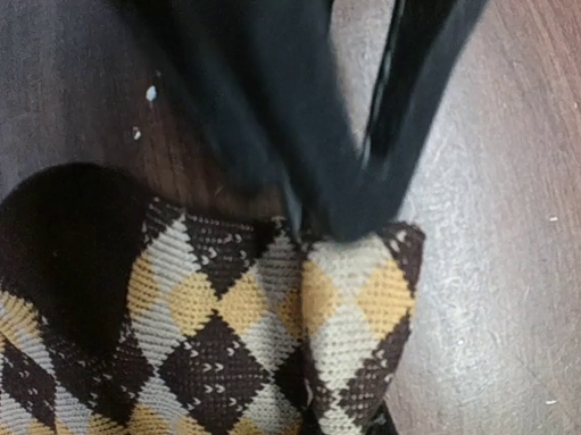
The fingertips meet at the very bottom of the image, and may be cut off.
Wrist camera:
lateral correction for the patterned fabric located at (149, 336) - left
